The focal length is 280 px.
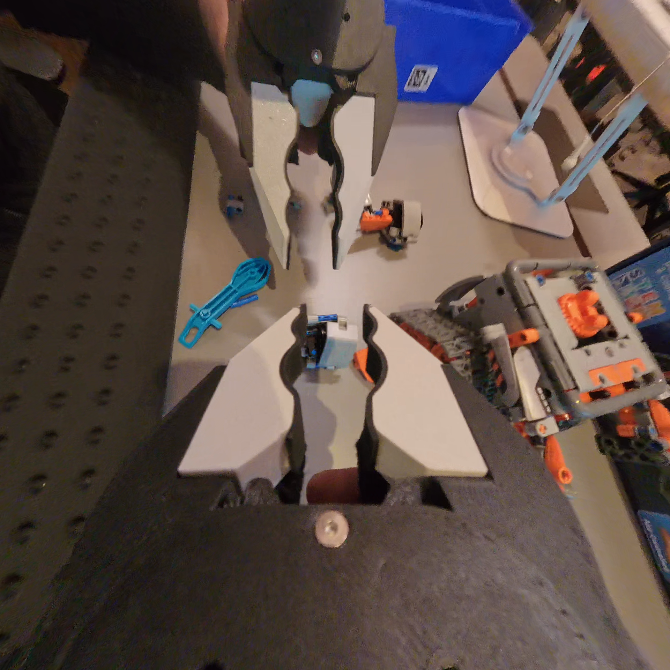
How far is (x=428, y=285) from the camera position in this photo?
0.301m

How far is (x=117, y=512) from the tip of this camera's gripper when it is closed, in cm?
11.8

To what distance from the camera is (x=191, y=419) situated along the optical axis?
2.90 inches

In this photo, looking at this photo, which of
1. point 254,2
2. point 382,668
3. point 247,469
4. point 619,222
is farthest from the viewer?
point 619,222

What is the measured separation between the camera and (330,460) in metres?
0.212

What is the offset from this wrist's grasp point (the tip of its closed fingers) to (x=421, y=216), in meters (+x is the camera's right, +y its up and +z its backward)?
(0.087, 0.106, -0.134)

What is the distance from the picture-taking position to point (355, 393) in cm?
23.6

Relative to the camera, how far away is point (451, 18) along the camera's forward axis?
0.324 metres

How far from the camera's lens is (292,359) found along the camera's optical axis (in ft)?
0.331

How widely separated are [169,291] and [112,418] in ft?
0.308

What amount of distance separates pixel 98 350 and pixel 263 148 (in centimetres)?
16.2

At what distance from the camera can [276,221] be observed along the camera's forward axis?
0.181 m

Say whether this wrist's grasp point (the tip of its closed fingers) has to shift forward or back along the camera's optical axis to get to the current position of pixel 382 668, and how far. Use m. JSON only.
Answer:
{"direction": "back", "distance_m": 0.116}

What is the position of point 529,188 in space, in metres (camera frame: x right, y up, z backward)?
(0.281, 0.211, -0.406)

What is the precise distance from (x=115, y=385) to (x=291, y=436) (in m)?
0.163

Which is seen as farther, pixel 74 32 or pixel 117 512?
pixel 74 32

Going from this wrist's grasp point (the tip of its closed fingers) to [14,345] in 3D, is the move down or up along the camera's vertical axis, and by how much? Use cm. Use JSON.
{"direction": "down", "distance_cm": 2.1}

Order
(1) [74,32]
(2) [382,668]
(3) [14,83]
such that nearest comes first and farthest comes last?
(2) [382,668]
(3) [14,83]
(1) [74,32]

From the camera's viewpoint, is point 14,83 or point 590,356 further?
point 14,83

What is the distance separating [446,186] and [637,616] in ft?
1.514

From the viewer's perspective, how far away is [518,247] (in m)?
0.365

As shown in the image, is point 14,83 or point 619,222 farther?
point 619,222

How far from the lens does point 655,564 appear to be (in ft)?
0.835

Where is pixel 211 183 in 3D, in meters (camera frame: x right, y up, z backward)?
(-0.119, 0.147, -0.271)

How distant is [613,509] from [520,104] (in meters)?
0.639

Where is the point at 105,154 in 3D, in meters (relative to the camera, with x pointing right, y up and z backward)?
(-0.186, 0.146, -0.228)

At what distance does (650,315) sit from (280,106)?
34.6 centimetres
